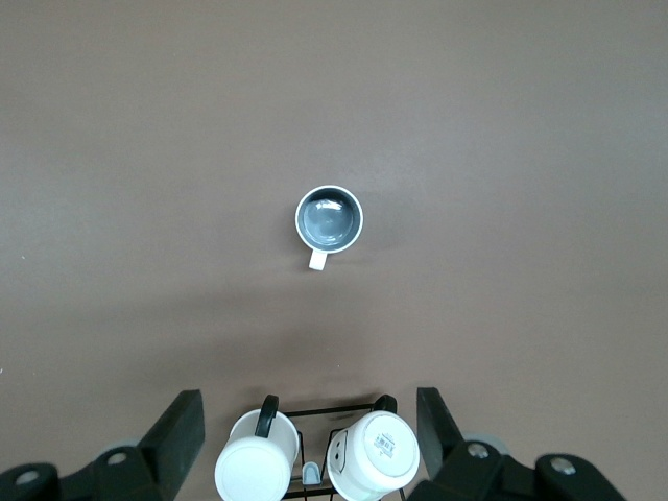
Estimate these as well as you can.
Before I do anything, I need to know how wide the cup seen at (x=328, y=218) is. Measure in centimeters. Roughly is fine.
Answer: 8
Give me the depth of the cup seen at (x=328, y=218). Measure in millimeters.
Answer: 529
